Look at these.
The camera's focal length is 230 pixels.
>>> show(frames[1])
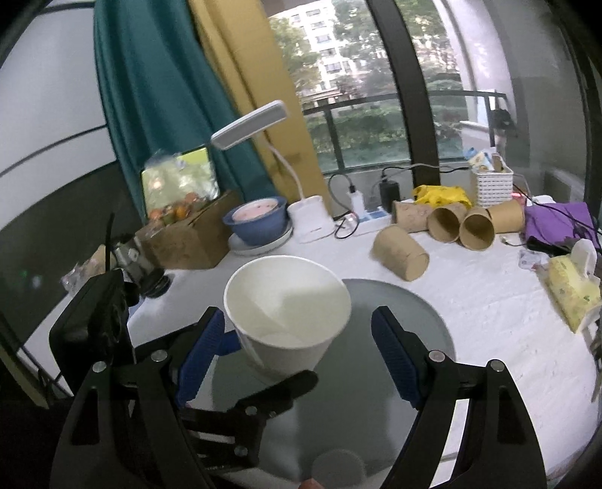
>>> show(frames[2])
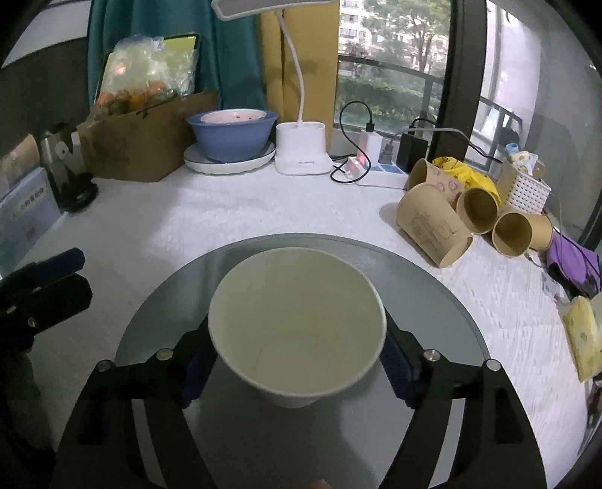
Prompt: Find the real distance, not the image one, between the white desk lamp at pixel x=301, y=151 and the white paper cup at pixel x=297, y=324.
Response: Between the white desk lamp at pixel x=301, y=151 and the white paper cup at pixel x=297, y=324, the distance is 342 mm.

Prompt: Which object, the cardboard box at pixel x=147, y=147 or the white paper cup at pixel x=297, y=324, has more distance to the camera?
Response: Between the cardboard box at pixel x=147, y=147 and the white paper cup at pixel x=297, y=324, the one lying at greater depth is the cardboard box.

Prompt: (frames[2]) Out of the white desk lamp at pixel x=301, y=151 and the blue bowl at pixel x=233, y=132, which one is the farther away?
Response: Of the white desk lamp at pixel x=301, y=151 and the blue bowl at pixel x=233, y=132, the camera is farther from the white desk lamp.

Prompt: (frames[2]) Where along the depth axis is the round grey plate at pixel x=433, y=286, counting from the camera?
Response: The round grey plate at pixel x=433, y=286 appears at a camera distance of 207 mm.

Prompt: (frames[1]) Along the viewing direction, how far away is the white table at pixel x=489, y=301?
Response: The distance between the lens and the white table at pixel x=489, y=301 is 242 mm.

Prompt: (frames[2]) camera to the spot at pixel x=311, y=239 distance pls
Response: The camera depth at the spot at pixel x=311, y=239 is 253 mm.

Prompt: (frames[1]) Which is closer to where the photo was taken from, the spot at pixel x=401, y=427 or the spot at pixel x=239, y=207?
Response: Comparing the spot at pixel x=401, y=427 with the spot at pixel x=239, y=207, the nearer to the camera is the spot at pixel x=401, y=427.

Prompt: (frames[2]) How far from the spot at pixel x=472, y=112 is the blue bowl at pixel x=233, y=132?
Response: The distance separating the blue bowl at pixel x=233, y=132 and the spot at pixel x=472, y=112 is roughly 491 mm.

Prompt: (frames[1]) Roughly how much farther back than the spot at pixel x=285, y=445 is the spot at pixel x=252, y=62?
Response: Behind the spot at pixel x=285, y=445, at a greater camera distance, sits the spot at pixel x=252, y=62, by 214 mm.

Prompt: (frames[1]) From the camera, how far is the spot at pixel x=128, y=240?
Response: The spot at pixel x=128, y=240 sits 479 mm from the camera.

